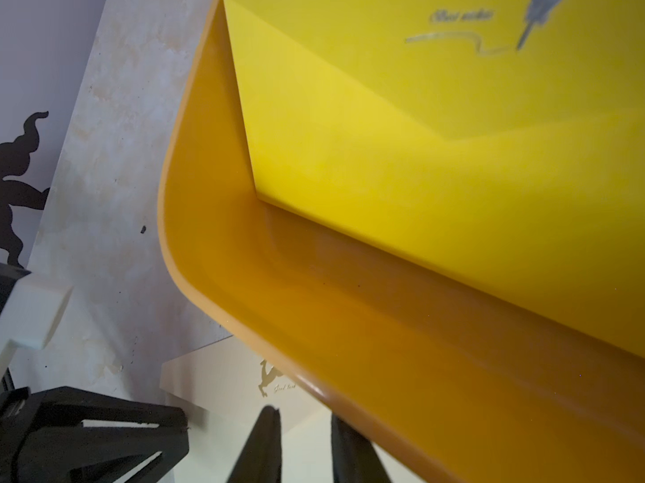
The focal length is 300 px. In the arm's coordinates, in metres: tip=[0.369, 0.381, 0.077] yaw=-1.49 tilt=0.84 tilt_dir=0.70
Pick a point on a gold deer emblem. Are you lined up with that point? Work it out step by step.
Gold deer emblem: at (269, 378)
Going straight down, the gripper lands at: (375, 384)
Error right in the image ≈ -0.066 m
Error up in the image ≈ -0.005 m (as if seen from straight overhead; perspective puts the point's pixel above the landing spot)
Image right, in the arm's axes = (cos(yaw), sin(yaw)) = (cos(-1.49), sin(-1.49)) = (0.081, -0.997)
Image up, in the arm's axes = (-sin(yaw), cos(yaw)) = (0.997, 0.081)
Move = error right × image right + error up × image up = -0.066 × (0.081, -0.997) + (-0.005) × (0.997, 0.081) = (-0.010, 0.065) m
Target = tip + move = (0.369, 0.381) + (-0.010, 0.065) = (0.359, 0.446) m
Distance to move = √((-0.010)² + 0.065²) = 0.066 m
Lined up (within 0.02 m)? 0.066 ≥ 0.02, so no
